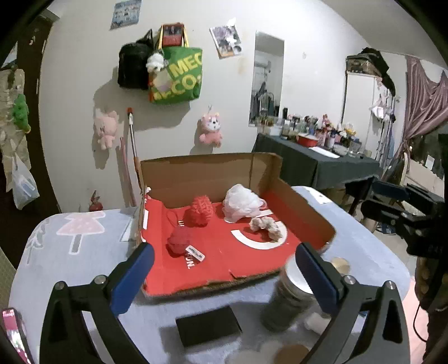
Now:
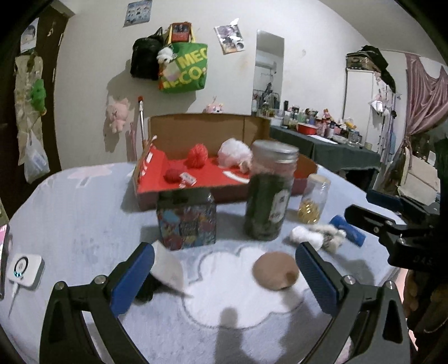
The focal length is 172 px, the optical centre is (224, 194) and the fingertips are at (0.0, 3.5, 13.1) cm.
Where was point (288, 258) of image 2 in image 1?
[303, 350]
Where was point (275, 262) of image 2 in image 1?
[292, 357]
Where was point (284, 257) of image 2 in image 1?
[301, 348]
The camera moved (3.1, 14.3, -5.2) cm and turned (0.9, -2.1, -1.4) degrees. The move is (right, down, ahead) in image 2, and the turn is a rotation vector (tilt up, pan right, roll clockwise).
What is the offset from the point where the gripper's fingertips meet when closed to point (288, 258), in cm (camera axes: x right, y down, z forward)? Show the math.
In image 1: (303, 350)
Lens distortion: too large to triangulate
Depth ≈ 18.8 cm
Right of the camera ≈ 7.8 cm
Down from the camera ≈ 7.8 cm
From the fingertips = (right, down, depth) - fingertips = (7.8, 7.8, 18.8) - (0.0, 3.5, 13.1) = (7.8, 4.3, 5.7) cm
Would closing now pinch that exact spot? no
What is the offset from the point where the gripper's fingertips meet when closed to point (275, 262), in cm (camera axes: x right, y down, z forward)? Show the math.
In image 1: (292, 357)
Lens distortion: too large to triangulate
Depth ≈ 18.0 cm
Right of the camera ≈ 5.9 cm
Down from the camera ≈ 7.8 cm
From the fingertips = (right, down, depth) - fingertips = (5.9, 7.8, 18.0) - (0.0, 3.5, 13.1) = (5.9, 4.3, 4.9) cm
Would closing now pinch that exact spot? no
